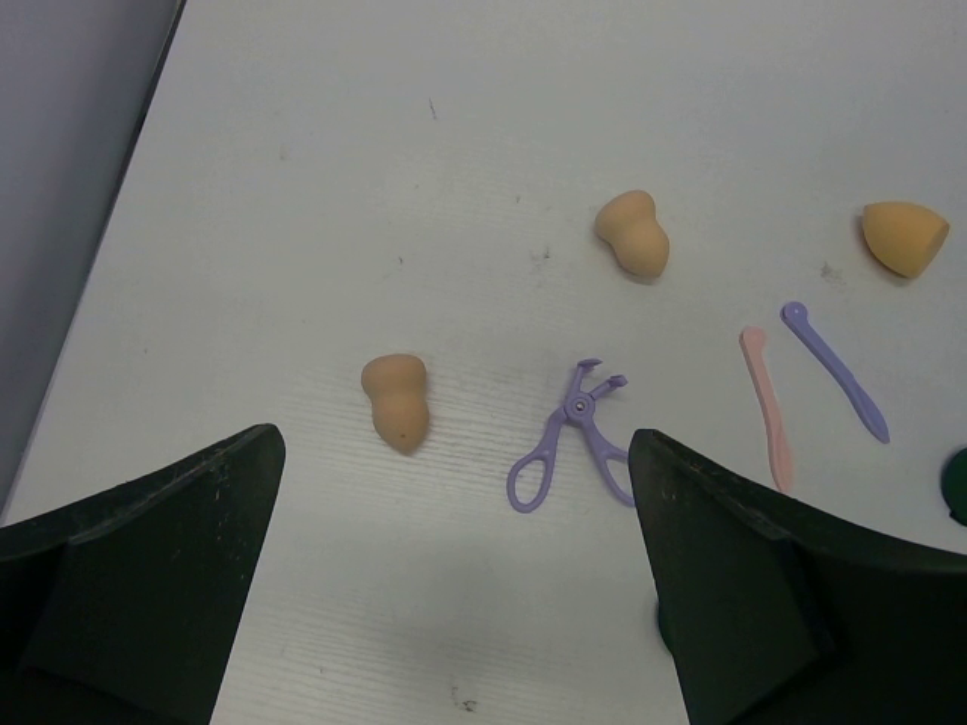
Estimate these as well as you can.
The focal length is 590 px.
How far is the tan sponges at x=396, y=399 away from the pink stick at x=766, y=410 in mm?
About 230 millimeters apart.

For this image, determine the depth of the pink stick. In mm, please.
368 millimeters from the camera.

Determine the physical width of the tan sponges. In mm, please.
About 31 millimeters across.

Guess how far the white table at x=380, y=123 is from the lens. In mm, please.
The camera is 408 millimeters from the white table.

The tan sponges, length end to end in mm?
Roughly 56 millimeters.

